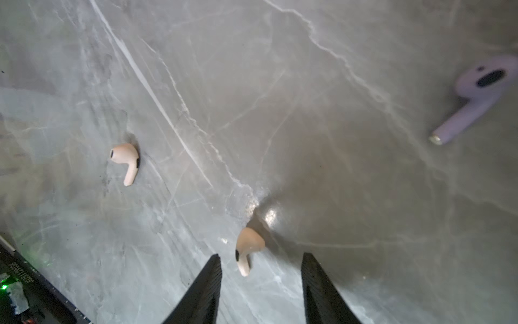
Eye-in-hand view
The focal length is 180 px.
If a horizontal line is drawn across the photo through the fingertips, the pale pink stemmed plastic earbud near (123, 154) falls above it.
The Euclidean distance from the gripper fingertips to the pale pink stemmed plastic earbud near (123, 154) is 11.8 cm.
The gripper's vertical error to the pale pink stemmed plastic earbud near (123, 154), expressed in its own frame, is 3.3 cm up.
